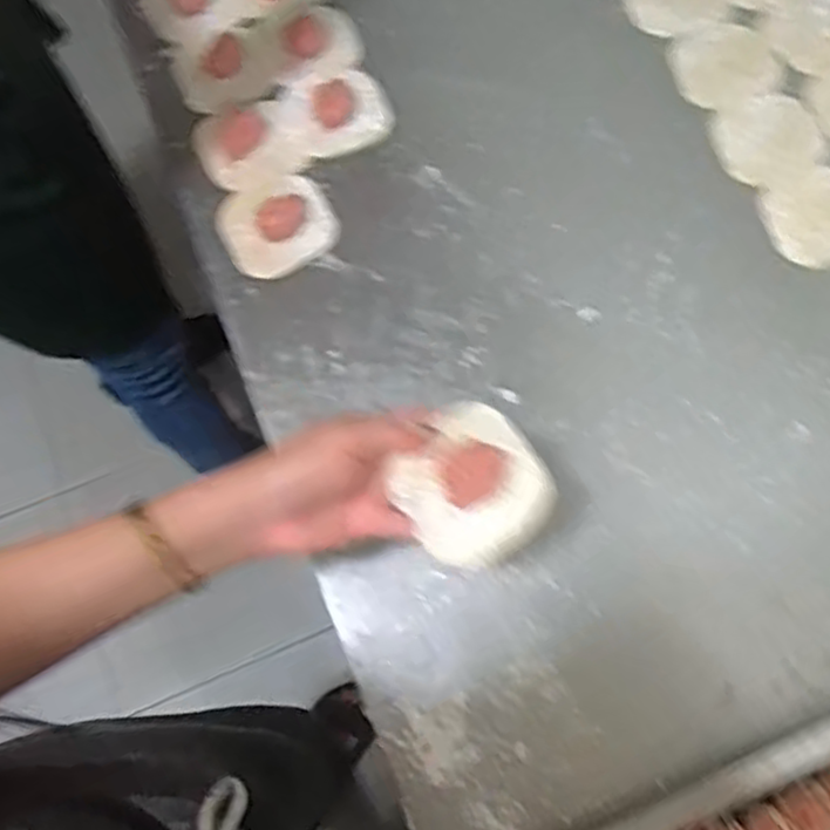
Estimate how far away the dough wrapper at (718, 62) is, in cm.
67.7
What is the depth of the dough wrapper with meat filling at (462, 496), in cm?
45.1
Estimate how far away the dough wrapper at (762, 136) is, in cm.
64.9
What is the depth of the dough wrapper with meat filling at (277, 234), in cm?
63.4
